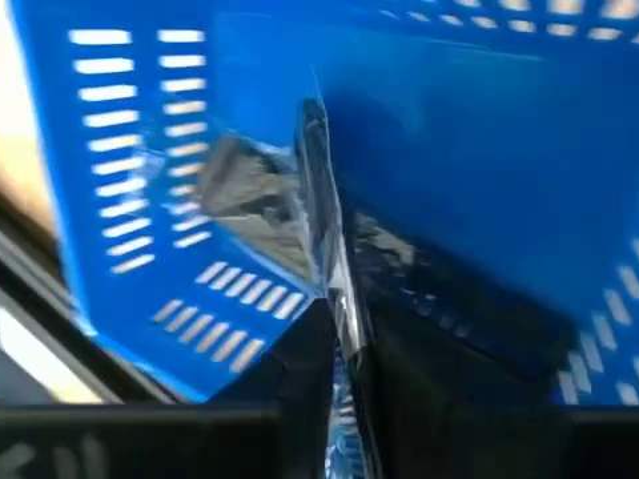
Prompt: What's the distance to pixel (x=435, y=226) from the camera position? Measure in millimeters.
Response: 127 mm.

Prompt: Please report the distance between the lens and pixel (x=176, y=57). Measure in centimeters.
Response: 13.8 cm.

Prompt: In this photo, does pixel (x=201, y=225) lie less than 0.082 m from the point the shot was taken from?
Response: No.

